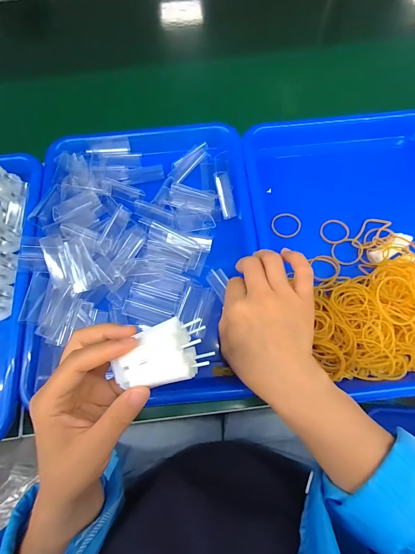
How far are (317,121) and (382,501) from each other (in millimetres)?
394

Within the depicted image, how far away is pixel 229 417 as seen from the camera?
46.7cm

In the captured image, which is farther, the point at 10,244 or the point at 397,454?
the point at 10,244

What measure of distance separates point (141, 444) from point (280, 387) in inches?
10.61

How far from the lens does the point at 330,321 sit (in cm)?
28.2

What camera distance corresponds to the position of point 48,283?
30.1cm

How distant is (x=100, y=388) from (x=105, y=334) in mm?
52

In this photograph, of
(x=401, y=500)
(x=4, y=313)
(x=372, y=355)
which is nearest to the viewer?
(x=401, y=500)

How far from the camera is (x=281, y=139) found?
0.37 metres

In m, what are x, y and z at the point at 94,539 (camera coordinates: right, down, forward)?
(-0.087, 0.203, 0.226)

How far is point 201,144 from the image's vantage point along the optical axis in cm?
37.6

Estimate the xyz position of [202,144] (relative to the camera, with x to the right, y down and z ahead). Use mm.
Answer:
(-6, -171, 376)

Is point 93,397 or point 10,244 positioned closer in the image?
point 93,397

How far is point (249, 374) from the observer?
241 millimetres

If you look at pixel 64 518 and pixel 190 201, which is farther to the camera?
pixel 190 201

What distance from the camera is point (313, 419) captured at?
0.747 feet

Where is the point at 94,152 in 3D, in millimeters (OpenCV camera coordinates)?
(-140, -155, 363)

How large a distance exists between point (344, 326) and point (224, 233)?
163 mm

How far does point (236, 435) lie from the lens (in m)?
0.44

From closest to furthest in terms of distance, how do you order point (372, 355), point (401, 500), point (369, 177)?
point (401, 500) < point (372, 355) < point (369, 177)

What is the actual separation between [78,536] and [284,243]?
0.33 meters

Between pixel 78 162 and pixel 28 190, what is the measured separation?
6.8cm

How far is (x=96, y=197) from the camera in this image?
0.35m
